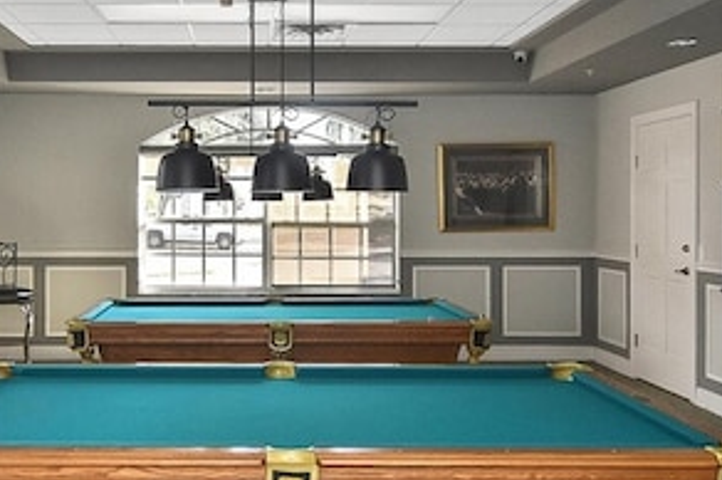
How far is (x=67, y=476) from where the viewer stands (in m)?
2.14

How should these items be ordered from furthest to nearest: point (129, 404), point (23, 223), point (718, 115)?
point (23, 223) → point (718, 115) → point (129, 404)

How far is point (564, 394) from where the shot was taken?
3071 mm

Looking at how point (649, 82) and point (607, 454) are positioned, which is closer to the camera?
point (607, 454)

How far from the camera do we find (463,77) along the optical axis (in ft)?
23.8

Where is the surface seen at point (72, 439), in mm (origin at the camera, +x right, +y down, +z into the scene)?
(-788, 543, 2365)

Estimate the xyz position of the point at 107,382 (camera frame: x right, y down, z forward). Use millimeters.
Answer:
(-891, 498, 3044)

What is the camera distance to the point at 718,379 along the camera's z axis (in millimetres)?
6172

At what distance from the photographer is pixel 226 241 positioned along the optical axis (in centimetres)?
797

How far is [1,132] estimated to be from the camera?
24.6ft

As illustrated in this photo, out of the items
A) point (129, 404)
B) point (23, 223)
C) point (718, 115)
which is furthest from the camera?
point (23, 223)

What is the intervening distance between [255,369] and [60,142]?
16.9 feet

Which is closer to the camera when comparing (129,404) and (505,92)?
(129,404)

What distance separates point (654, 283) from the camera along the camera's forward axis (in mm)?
7053

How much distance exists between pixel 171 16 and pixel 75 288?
3.13 metres

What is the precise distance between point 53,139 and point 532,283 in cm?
443

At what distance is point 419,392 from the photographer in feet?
9.90

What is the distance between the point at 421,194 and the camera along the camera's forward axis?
803 centimetres

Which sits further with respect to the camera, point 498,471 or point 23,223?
point 23,223

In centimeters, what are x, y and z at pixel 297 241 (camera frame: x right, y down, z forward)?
(-59, 1, 806)

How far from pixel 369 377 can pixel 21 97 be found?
5.61 m

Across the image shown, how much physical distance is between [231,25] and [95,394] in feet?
11.7

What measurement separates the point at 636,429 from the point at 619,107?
17.7ft
